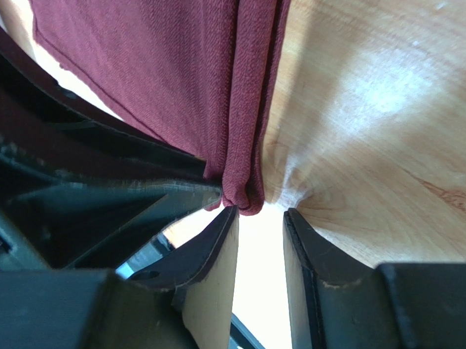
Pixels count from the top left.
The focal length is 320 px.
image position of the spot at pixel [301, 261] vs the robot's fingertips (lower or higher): Lower.
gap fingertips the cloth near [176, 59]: 3.4 in.
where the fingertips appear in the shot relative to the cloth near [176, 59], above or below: Below.
